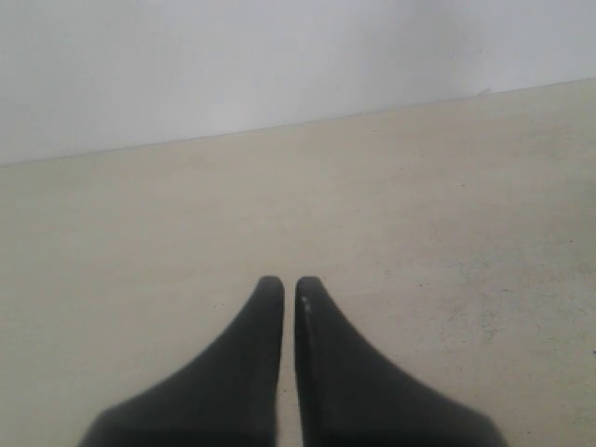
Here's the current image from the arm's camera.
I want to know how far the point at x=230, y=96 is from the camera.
roughly 64.3 cm
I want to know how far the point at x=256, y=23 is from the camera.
roughly 59.8 cm
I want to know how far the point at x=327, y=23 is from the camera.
roughly 61.0 cm
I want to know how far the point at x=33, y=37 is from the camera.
roughly 56.9 cm
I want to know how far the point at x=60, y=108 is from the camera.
roughly 61.7 cm
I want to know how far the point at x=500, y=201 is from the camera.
roughly 43.3 cm
